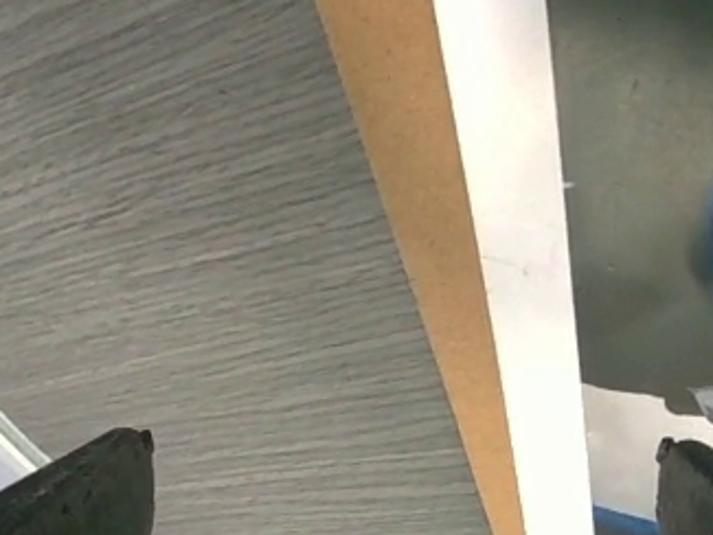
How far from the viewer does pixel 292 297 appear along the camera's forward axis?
197 mm

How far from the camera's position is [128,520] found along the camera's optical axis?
13.5 centimetres

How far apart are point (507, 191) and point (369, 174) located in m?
0.026

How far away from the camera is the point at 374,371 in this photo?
0.205 m

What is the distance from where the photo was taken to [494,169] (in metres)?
0.157

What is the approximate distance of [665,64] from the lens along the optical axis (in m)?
0.136

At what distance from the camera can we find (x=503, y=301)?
0.575ft

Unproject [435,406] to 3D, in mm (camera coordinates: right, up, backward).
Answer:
(18, -31, -206)

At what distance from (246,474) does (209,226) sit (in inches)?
3.27

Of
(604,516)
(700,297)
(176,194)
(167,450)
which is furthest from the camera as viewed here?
(167,450)

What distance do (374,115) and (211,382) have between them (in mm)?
93

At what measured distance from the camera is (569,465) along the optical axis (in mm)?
202

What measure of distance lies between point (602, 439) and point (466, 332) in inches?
1.53

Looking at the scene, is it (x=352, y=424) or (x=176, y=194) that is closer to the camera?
(x=176, y=194)

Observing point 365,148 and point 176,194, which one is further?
point 176,194

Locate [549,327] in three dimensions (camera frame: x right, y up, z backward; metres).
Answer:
(0.037, -0.012, -0.177)

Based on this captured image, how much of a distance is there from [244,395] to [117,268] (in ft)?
0.139

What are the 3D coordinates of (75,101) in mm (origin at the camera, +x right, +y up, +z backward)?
(-51, 30, -181)

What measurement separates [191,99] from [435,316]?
0.060 meters

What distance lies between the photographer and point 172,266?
0.202 meters

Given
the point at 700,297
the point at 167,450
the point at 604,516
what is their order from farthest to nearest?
the point at 167,450 > the point at 604,516 > the point at 700,297

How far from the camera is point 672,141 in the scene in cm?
14.4

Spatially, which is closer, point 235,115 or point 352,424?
point 235,115
